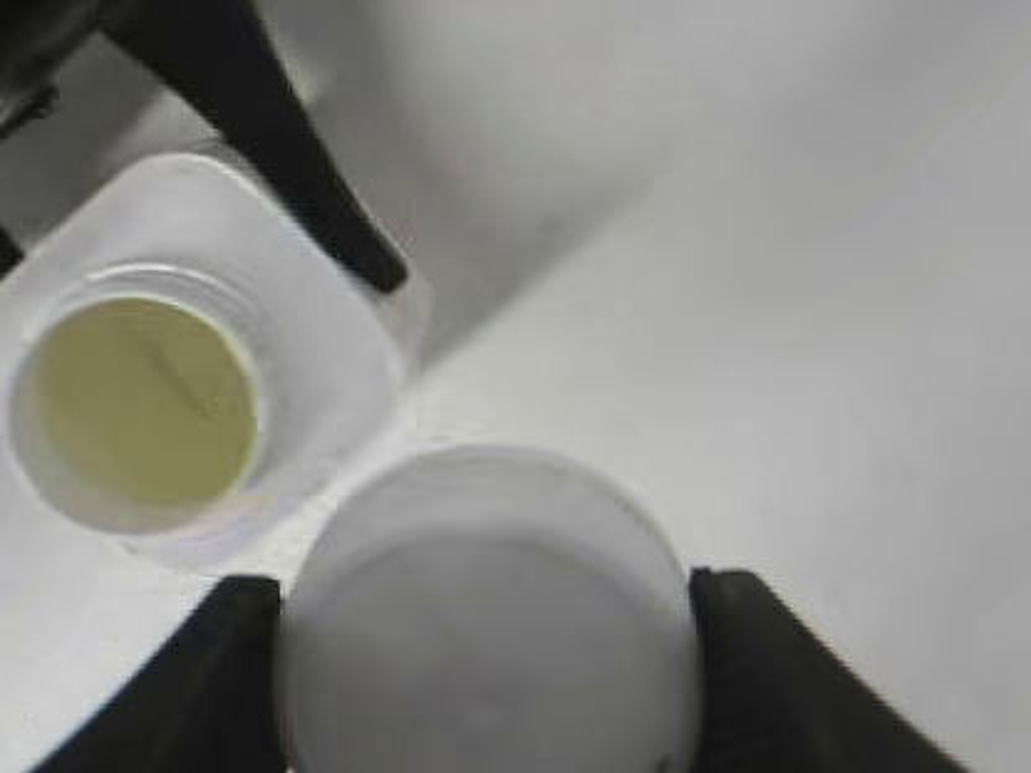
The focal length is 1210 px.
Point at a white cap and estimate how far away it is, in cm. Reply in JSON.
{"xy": [491, 660], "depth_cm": 10.8}
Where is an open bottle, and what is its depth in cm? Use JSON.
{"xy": [162, 392], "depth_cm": 16.3}
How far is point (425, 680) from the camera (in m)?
0.11
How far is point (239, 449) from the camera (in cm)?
16.4
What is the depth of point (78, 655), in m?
0.30
